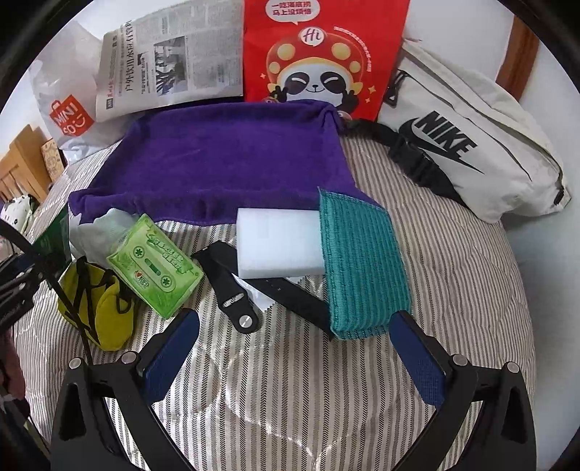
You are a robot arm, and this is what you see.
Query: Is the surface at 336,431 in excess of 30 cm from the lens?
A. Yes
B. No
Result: B. No
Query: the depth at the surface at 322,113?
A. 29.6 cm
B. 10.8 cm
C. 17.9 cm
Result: A. 29.6 cm
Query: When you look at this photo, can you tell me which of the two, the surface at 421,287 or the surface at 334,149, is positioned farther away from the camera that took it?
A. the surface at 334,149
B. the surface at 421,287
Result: A. the surface at 334,149
